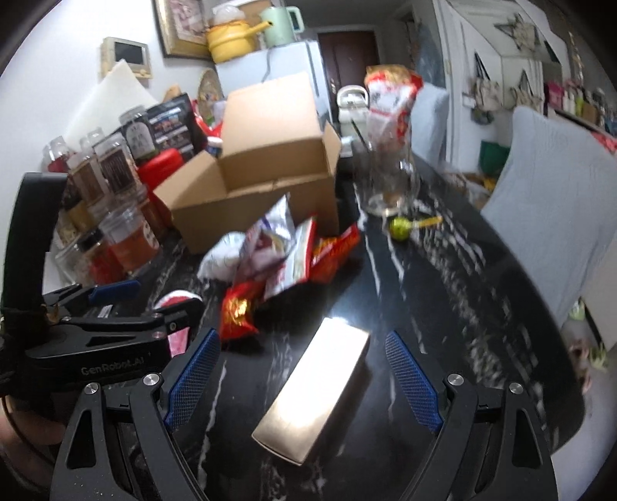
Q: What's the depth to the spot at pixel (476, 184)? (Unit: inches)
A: I'd estimate 63.0 in.
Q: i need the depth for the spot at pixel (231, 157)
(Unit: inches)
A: About 18.4 in from the camera.
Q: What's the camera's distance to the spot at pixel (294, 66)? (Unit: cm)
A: It's about 83.1 cm away.
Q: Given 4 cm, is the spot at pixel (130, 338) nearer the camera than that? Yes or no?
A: No.
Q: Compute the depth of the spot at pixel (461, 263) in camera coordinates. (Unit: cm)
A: Estimated at 24.1 cm.
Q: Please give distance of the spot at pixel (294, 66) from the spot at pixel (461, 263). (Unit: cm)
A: approx 112.2 cm
